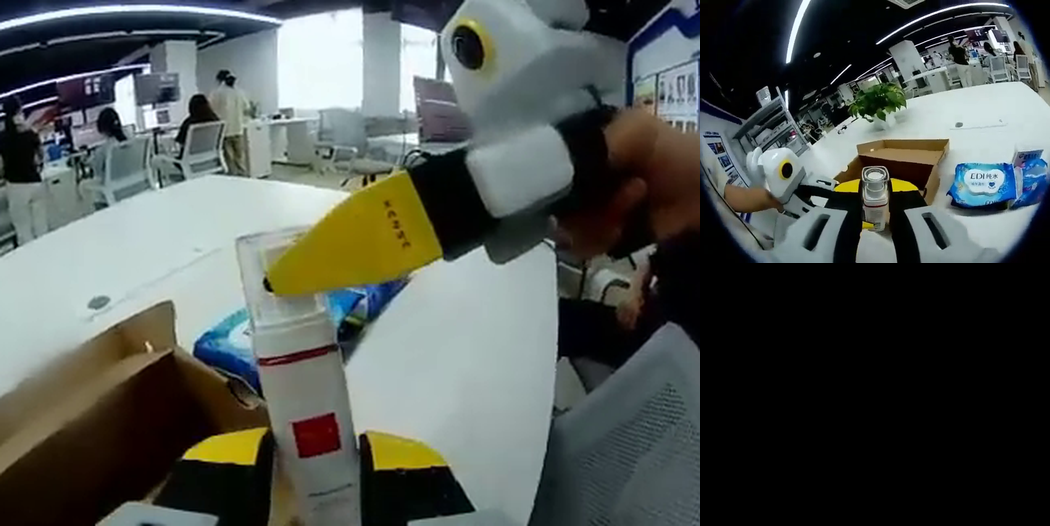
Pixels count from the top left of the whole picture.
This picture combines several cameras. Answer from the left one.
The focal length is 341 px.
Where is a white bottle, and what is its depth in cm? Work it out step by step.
Pixel: (305, 412)
Edge pixels: (261, 390), (344, 373)
Size in pixels = √((344 − 261)² + (390 − 373)²) = 85 px
Real size ≈ 2.6 cm
Depth = focal length × real size / size in pixels = 341 × 2.6 / 85 = 10.4 cm
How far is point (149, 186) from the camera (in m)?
2.473
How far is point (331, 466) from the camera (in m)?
0.095
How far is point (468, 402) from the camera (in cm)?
29.0
